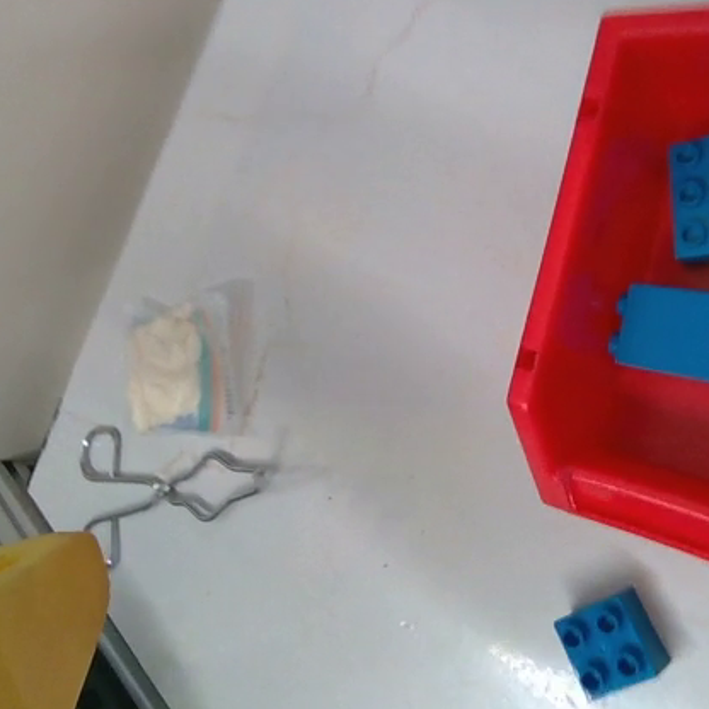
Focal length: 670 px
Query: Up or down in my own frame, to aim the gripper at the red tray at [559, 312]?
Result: down
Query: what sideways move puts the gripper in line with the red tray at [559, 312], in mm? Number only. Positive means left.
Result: -43
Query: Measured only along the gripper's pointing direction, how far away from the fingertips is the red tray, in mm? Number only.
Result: 142
